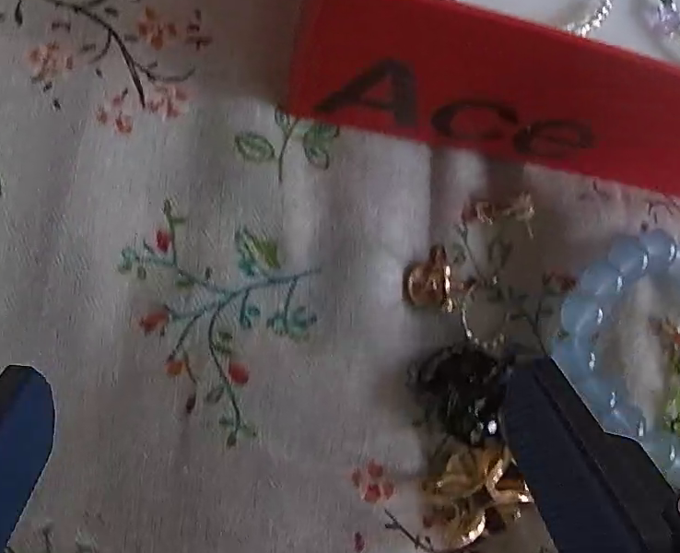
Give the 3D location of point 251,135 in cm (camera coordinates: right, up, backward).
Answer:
(-2.2, 3.5, -16.6)

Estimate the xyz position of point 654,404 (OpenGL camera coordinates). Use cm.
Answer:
(8.6, -3.7, -17.1)

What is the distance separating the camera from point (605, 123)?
0.157m

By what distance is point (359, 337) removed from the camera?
163 mm

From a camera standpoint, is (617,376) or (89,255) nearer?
(89,255)

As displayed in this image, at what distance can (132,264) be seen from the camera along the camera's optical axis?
0.152 m

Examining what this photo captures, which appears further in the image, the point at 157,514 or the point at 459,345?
the point at 459,345

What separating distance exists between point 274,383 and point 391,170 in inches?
2.53

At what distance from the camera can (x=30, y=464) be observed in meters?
0.095

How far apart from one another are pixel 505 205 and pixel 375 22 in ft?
0.237

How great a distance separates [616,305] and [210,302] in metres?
0.108

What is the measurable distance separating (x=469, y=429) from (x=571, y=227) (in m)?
0.064

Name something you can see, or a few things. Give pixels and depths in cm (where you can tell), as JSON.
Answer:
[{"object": "red box", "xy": [558, 121], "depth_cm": 16.0}, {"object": "pale blue bead bracelet", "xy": [640, 350]}]

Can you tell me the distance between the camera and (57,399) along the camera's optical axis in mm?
140

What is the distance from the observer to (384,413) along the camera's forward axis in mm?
160

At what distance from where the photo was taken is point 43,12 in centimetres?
15.2

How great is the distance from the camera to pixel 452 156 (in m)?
0.184
